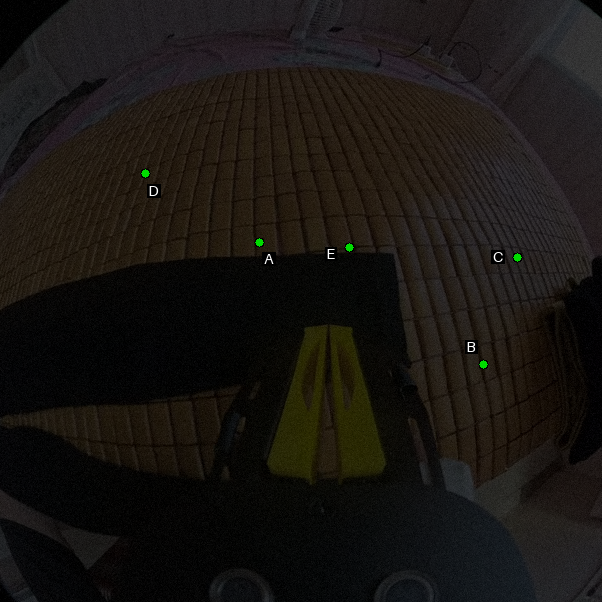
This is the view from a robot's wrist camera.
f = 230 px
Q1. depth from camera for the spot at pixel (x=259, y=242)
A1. 24.3 cm

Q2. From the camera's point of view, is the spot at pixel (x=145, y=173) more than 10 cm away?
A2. Yes

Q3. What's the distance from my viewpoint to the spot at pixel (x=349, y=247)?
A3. 24.2 cm

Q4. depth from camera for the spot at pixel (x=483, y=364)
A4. 20.2 cm

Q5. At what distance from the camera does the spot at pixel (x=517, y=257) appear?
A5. 25.0 cm

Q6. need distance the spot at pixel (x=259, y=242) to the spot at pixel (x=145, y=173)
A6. 25.6 cm

